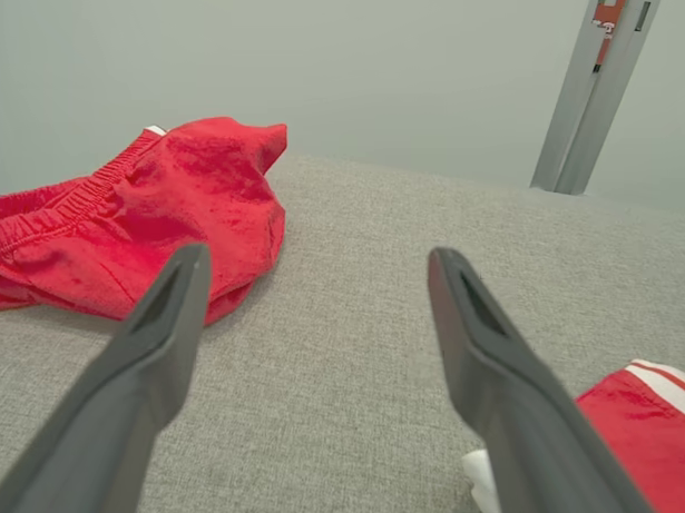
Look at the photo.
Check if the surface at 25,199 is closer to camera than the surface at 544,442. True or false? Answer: False.
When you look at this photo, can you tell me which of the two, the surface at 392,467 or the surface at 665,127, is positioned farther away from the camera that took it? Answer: surface at 665,127
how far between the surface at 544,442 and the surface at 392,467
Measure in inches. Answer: 6.8
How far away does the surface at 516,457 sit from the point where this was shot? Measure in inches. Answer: 2.8
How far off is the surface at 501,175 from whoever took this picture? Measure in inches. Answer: 30.8
